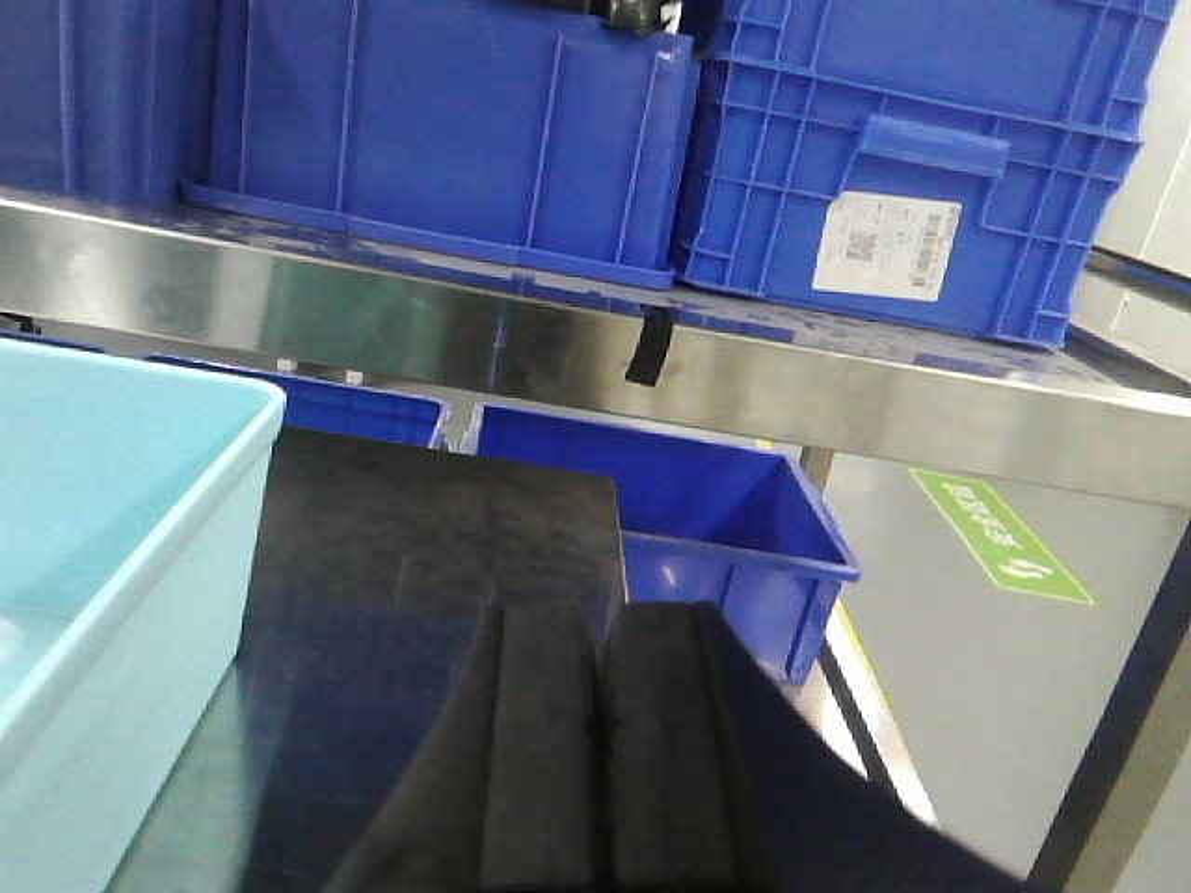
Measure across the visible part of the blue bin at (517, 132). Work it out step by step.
Real size ≈ 33.1 cm
Endpoints: (219, 76), (682, 164)
Size in the image = √((682 − 219)² + (164 − 76)²) = 471 px
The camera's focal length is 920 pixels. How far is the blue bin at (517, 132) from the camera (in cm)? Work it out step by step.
Distance = focal length × real size / size in the image = 920 × 33.1 / 471 = 64.7 cm
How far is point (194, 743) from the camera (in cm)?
30.3
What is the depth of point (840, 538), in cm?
115.1
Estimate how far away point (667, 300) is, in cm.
67.5
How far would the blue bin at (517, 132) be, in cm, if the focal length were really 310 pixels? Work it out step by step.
Distance = focal length × real size / size in the image = 310 × 33.1 / 471 = 21.8 cm
